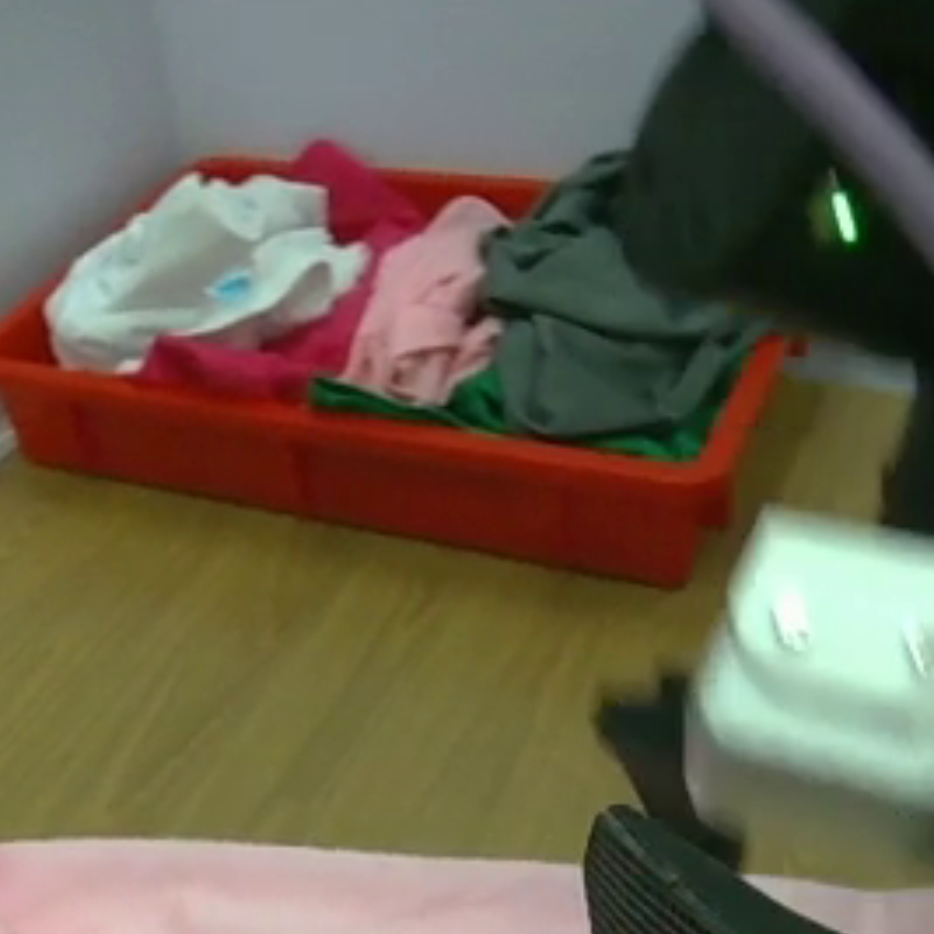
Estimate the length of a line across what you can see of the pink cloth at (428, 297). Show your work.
Actual size ≈ 7.0 cm
Edge pixels: (376, 280), (496, 319)
Size in pixels = √((496 - 376)² + (319 - 280)²) = 126 px
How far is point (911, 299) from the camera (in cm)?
24.3
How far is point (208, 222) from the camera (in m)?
0.71
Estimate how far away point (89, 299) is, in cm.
76.2
